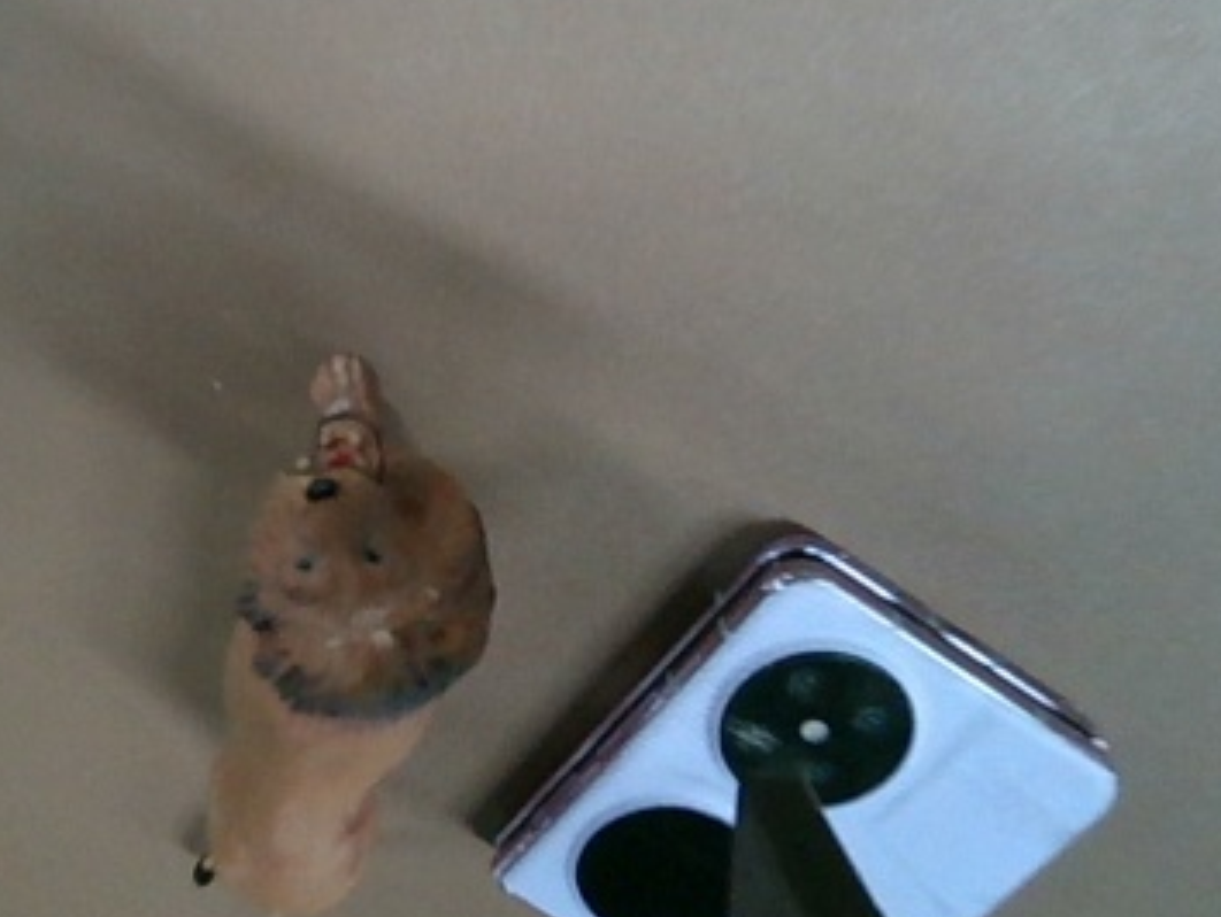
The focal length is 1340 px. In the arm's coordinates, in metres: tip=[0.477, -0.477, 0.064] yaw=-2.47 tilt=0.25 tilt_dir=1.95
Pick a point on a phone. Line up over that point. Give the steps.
Phone: pixel (943, 791)
Going straight down, the gripper lands at: (362, 758)
Offset right in the image ≈ 0.093 m
Offset up in the image ≈ -0.033 m
Image right, in the arm's axes = (cos(yaw), sin(yaw)) = (cos(-2.47), sin(-2.47)) = (-0.783, -0.622)
Image up, in the arm's axes = (-sin(yaw), cos(yaw)) = (0.622, -0.783)
Move = offset right · image right + offset up · image up = 0.093 · (-0.783, -0.622) + (-0.033) · (0.622, -0.783) = (-0.093, -0.032) m
Goal = tip + move = (0.477, -0.477) + (-0.093, -0.032) = (0.384, -0.509) m
Distance to move = √((-0.093)² + (-0.032)²) = 0.098 m
Lined up already (within 0.02 m)? 0.098 ≥ 0.02, so no
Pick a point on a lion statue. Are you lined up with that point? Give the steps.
Lion statue: pixel (332, 680)
Going straight down, the gripper lands at: (362, 758)
Offset right in the image ≈ 0.001 m
Offset up in the image ≈ 0.025 m
Image right, in the arm's axes = (cos(yaw), sin(yaw)) = (cos(-2.47), sin(-2.47)) = (-0.783, -0.622)
Image up, in the arm's axes = (-sin(yaw), cos(yaw)) = (0.622, -0.783)
Move = offset right · image right + offset up · image up = 0.001 · (-0.783, -0.622) + 0.025 · (0.622, -0.783) = (0.015, -0.020) m
Goal = tip + move = (0.477, -0.477) + (0.015, -0.020) = (0.492, -0.497) m
Distance to move = √(0.015² + (-0.020)²) = 0.025 m
Lined up (within 0.02 m)? 0.025 ≥ 0.02, so no
